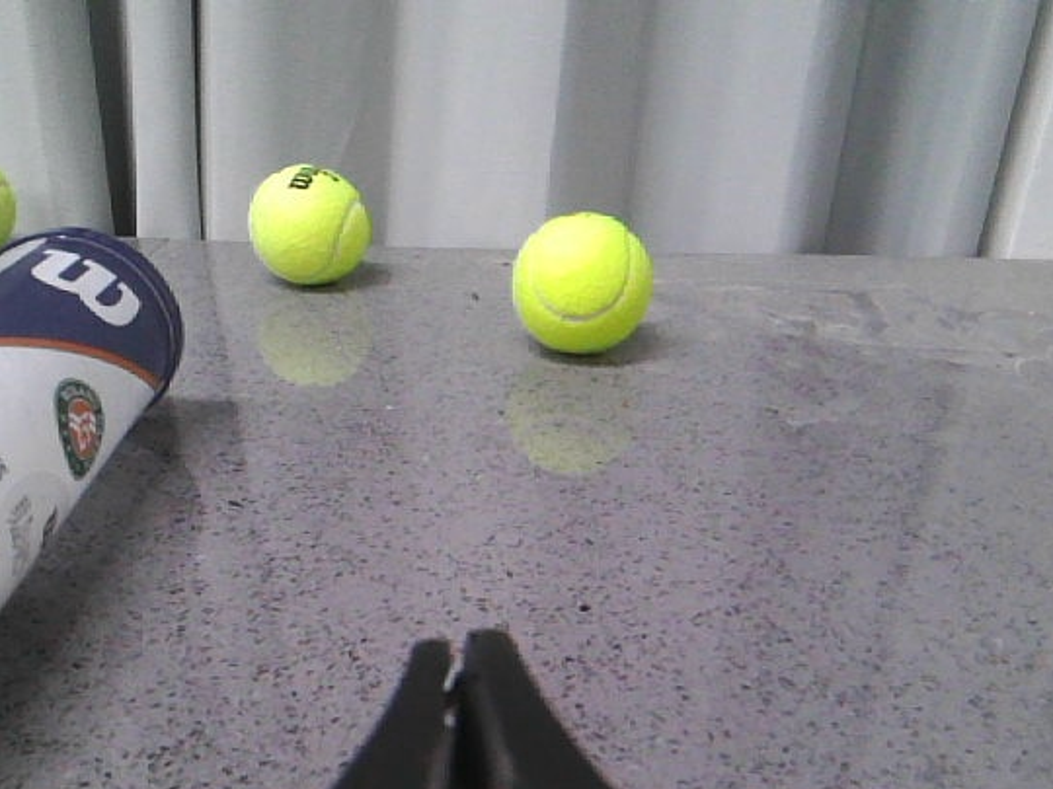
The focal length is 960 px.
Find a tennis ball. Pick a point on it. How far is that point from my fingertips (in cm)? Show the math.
Where the fingertips would meet: at (484, 708), depth ≈ 11.7 cm
Tennis ball: at (580, 271), depth ≈ 43.7 cm
Ahead = object depth - fingertip depth = 43.7 - 11.7 = 32.0 cm
Right of the fingertips ≈ 5.2 cm
Down from the fingertips ≈ -11.1 cm
Straight-line distance = √(ahead² + right² + down²) = √(32.0² + 5.2² + (-11.1)²) = 34.3 cm
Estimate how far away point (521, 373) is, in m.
0.449
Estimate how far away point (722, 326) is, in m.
0.525
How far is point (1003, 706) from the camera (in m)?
0.248
